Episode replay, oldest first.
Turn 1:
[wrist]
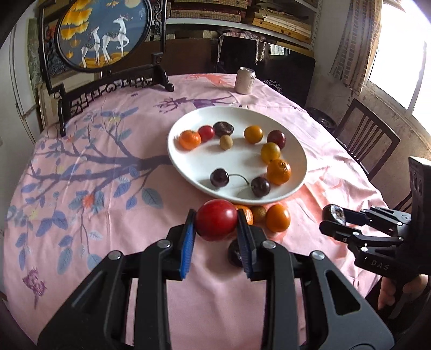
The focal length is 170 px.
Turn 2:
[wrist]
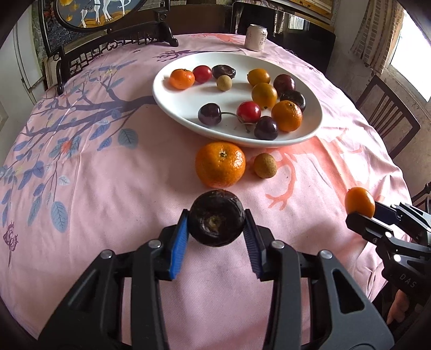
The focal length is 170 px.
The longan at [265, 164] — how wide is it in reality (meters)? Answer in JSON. {"answer_m": 0.027}
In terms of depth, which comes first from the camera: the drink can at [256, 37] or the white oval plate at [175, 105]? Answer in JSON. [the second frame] {"answer": "white oval plate"}
